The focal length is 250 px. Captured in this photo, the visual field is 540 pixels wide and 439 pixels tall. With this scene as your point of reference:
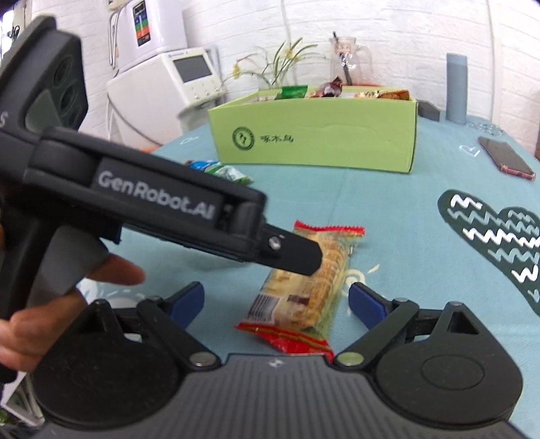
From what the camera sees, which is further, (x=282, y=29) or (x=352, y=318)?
(x=282, y=29)

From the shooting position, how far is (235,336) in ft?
0.48

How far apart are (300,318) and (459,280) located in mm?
124

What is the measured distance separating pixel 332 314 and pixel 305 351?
0.103ft

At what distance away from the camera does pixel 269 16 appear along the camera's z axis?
632 mm

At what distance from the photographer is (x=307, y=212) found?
24.3cm

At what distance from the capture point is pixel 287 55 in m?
0.60

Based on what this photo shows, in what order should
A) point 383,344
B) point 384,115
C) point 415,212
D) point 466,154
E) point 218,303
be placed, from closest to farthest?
point 383,344 < point 218,303 < point 415,212 < point 384,115 < point 466,154

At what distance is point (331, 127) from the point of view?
282 mm

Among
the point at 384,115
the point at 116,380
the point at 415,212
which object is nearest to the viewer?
the point at 116,380

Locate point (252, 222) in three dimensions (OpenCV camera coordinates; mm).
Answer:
(-7, 0, 69)

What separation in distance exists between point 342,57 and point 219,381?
75.7 cm

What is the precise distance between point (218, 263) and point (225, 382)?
0.521 ft

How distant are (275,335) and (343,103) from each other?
0.25 m

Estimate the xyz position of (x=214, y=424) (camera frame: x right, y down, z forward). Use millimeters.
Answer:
(-12, 37, 35)

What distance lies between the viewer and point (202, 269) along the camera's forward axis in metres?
0.20

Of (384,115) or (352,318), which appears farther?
(384,115)

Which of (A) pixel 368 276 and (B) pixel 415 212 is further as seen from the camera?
(B) pixel 415 212

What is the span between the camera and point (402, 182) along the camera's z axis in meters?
0.26

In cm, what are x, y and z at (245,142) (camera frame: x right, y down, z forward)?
(-4.5, -11.5, 34.1)

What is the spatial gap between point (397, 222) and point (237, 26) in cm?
89.1

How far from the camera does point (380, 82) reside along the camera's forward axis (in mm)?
645

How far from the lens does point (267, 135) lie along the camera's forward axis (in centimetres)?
32.2
